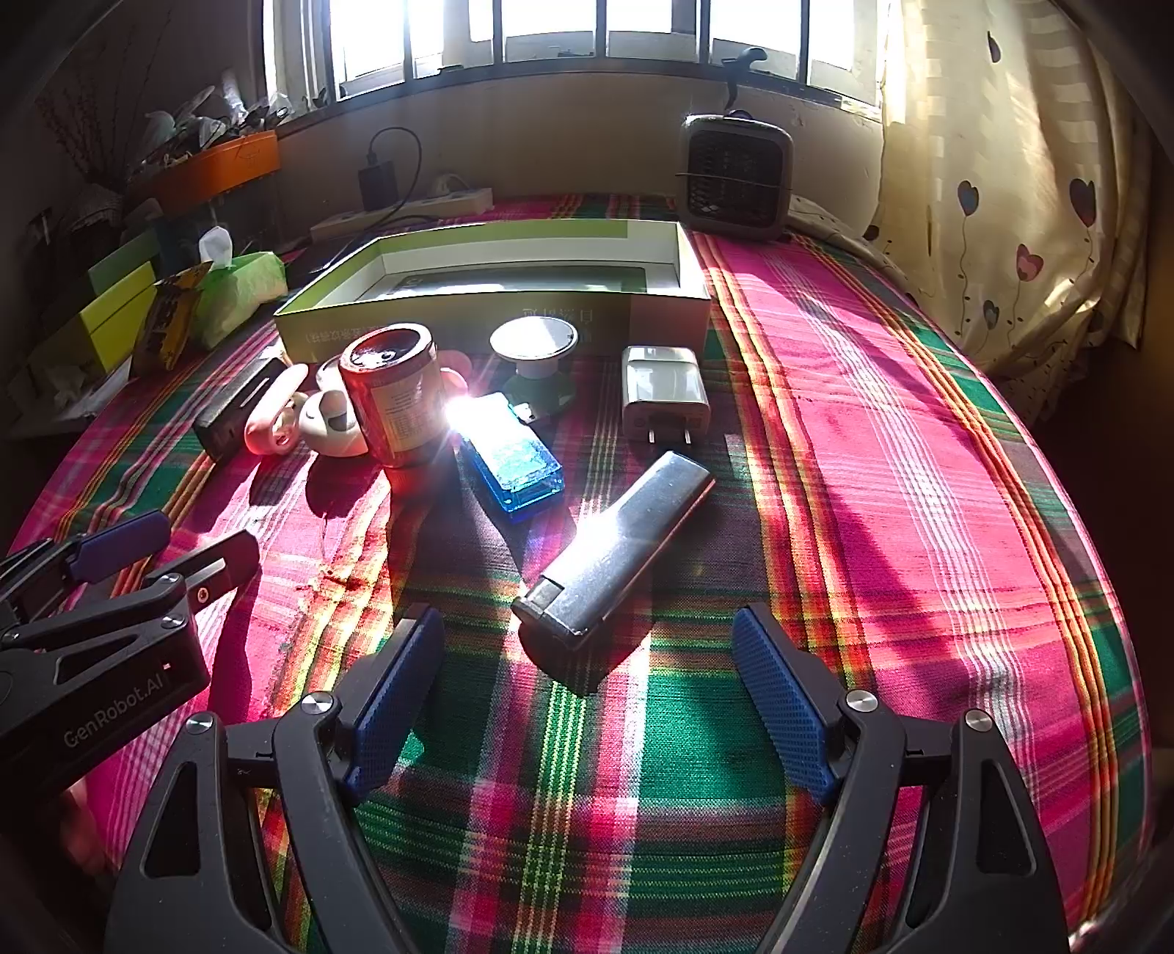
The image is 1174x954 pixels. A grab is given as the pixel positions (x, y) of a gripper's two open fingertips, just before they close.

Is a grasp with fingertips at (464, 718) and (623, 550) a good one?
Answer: No

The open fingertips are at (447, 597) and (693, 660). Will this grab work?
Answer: Yes

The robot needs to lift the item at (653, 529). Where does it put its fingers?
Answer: [[515, 648], [721, 482]]

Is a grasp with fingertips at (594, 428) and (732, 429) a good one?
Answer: Yes

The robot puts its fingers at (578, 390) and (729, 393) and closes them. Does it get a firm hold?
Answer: No

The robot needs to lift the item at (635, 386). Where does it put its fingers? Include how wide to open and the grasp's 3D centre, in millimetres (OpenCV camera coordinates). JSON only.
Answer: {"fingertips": [[589, 434], [724, 390]], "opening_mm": 67, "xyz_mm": [32, -33, 178]}

